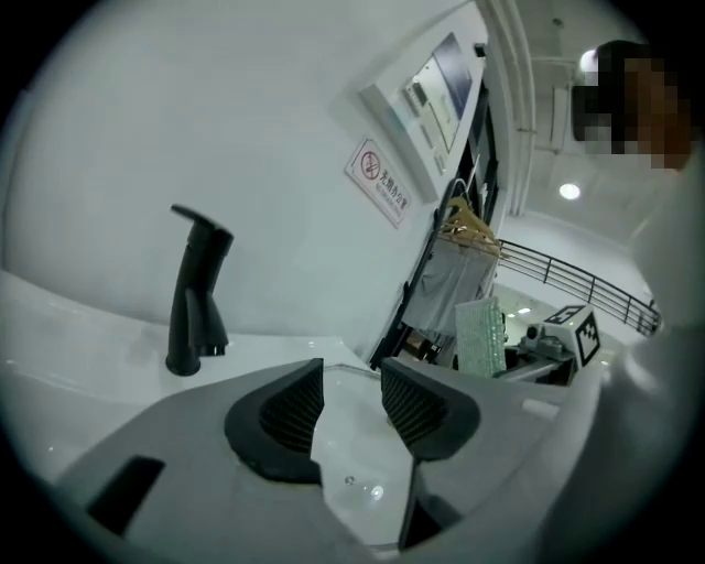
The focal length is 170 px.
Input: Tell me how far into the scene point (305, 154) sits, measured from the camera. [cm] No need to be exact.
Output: Roughly 25 centimetres.
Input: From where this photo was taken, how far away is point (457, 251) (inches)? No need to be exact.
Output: Roughly 33 inches.
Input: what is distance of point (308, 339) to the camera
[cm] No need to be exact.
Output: Roughly 37 centimetres.
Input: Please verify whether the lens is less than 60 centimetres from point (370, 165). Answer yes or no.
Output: Yes.
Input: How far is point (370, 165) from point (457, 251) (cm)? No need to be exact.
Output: Roughly 76 centimetres.
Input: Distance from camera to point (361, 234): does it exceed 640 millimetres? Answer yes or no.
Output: No.
